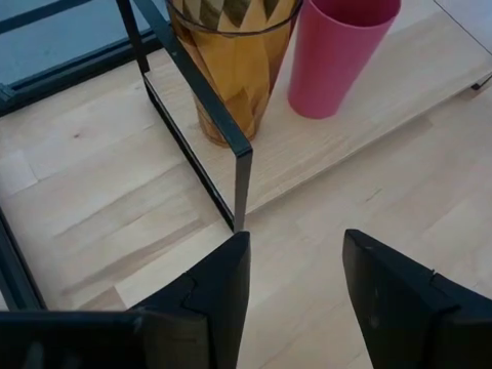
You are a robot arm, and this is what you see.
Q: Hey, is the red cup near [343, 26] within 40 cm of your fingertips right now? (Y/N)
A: Y.
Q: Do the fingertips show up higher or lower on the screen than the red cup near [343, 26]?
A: Lower.
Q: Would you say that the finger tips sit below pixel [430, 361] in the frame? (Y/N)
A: N.
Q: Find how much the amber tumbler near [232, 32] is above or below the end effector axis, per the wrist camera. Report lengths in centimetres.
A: Up by 7 cm.
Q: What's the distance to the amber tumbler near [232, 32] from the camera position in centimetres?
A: About 19 cm.
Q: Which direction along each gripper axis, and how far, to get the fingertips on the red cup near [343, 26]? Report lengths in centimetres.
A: Right by 5 cm, up by 8 cm, forward by 18 cm.
